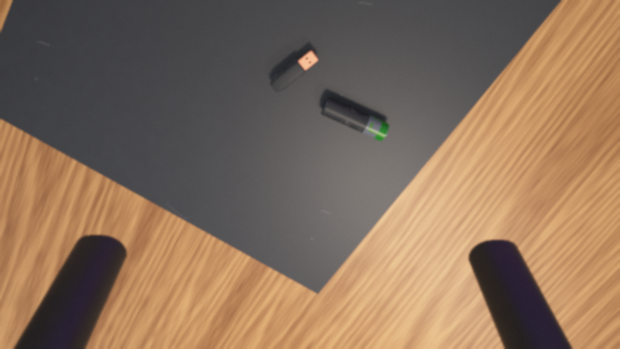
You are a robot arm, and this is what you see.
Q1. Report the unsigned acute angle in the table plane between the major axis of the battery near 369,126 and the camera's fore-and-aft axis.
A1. About 68 deg.

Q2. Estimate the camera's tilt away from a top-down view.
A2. About 24 deg.

